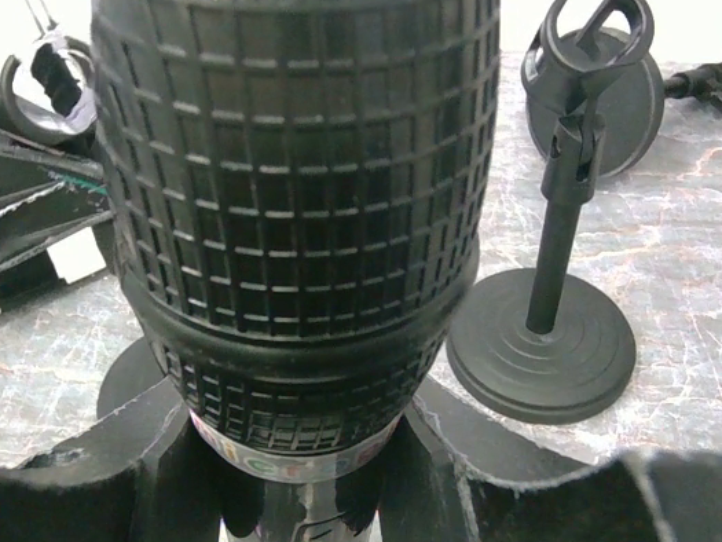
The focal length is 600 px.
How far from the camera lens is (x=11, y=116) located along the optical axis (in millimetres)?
224

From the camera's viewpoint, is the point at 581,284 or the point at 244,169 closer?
the point at 244,169

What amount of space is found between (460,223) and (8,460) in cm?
40.3

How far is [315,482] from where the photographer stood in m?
0.09

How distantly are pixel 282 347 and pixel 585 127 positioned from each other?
0.23 metres

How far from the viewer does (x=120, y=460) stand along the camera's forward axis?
0.232 feet

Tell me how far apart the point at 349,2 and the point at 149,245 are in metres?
0.03

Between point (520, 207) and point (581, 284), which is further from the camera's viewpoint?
point (520, 207)

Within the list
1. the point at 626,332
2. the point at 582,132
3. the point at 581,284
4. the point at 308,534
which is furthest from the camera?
the point at 581,284

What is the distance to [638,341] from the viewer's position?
0.39 metres

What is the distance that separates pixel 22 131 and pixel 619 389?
0.33 metres

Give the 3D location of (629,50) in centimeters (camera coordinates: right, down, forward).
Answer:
(10.3, -8.5, 23.9)

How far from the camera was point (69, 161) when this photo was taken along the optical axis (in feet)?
0.78

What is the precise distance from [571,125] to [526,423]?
0.578 ft

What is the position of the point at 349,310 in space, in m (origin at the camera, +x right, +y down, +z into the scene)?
(-0.001, 0.004, 0.066)

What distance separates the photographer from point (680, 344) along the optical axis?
384 mm

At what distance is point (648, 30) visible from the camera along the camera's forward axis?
0.24 metres

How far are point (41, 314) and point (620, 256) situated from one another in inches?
17.22

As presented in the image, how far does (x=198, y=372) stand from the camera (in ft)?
0.24

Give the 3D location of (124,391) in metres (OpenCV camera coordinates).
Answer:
(-0.162, 0.082, 0.391)

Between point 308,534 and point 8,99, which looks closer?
point 308,534

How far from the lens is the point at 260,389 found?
0.236 feet

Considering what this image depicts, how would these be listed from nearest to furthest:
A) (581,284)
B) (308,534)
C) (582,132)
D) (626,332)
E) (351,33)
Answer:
1. (351,33)
2. (308,534)
3. (582,132)
4. (626,332)
5. (581,284)
